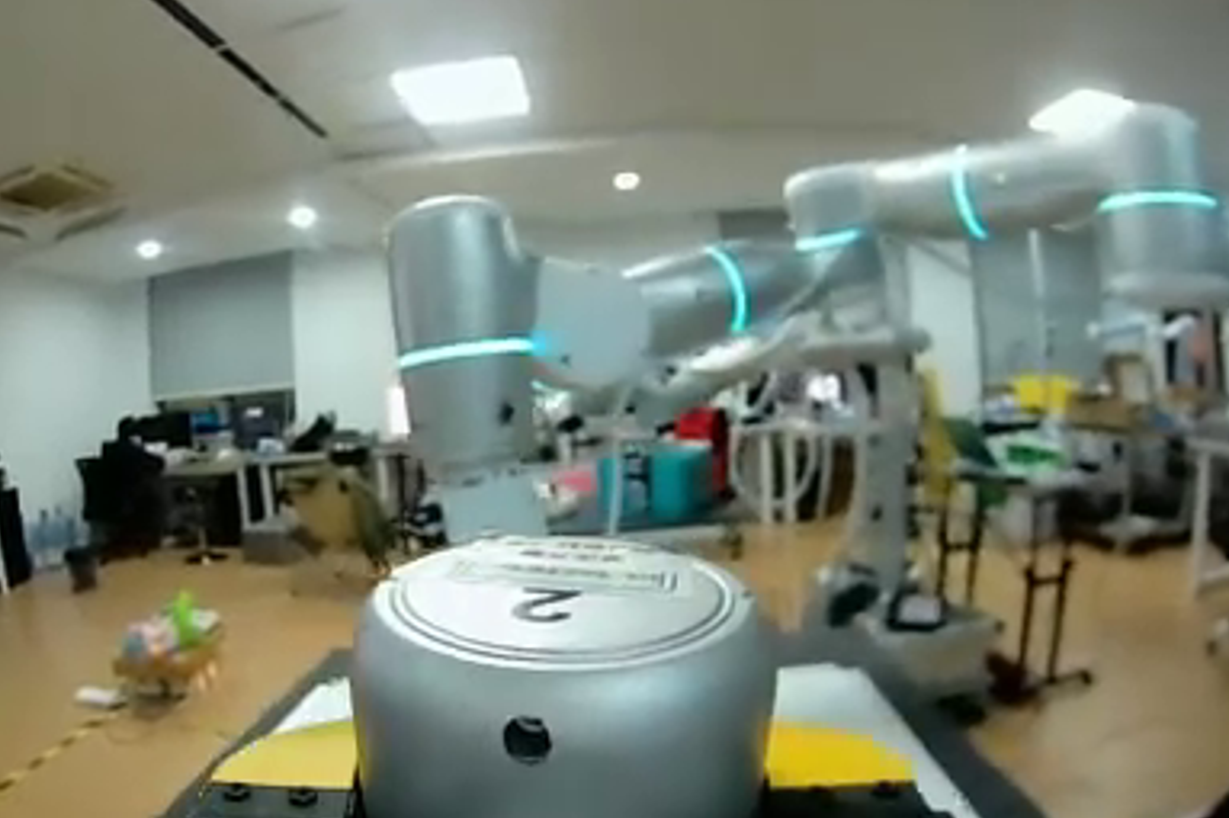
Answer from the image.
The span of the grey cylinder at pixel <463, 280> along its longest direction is 195 mm.
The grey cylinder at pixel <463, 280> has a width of 94 mm.
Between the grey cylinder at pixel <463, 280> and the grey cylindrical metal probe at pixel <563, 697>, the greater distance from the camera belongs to the grey cylinder.
